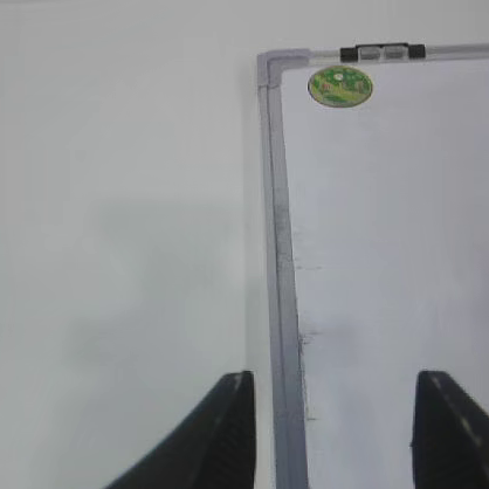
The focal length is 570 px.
how much distance between gripper fingers and the green sticker
[millimetres]
approximately 418 millimetres
